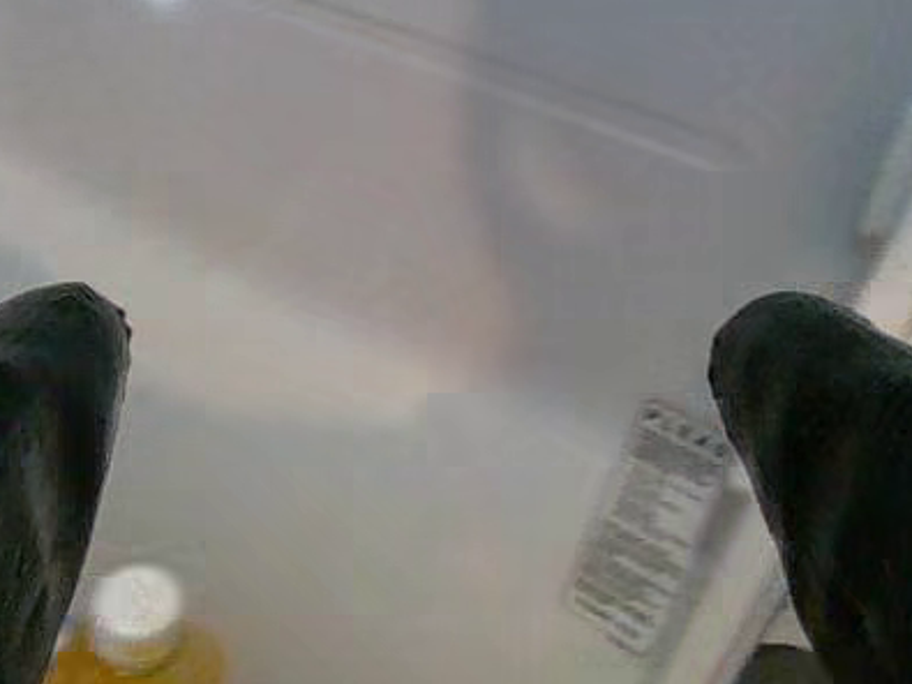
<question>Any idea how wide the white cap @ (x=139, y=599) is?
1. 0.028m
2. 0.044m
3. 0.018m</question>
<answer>1</answer>
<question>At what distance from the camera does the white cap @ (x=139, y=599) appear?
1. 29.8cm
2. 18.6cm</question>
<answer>1</answer>
